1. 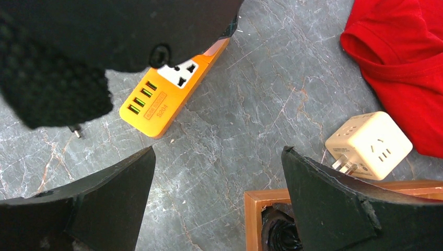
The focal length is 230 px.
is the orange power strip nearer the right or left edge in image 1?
left
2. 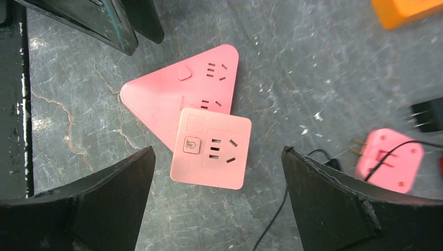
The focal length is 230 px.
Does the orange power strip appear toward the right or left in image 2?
right
